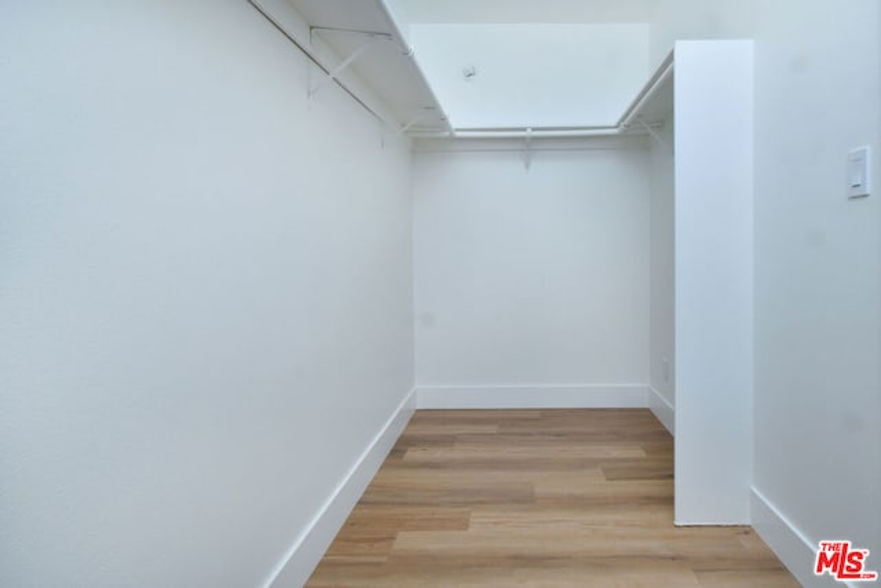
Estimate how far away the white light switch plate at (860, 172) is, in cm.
136.3
